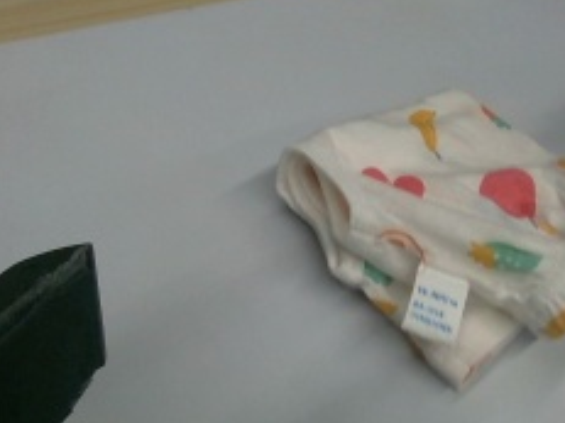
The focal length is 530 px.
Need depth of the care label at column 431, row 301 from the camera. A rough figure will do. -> 199 mm
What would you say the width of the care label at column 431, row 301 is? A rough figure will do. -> 20 mm
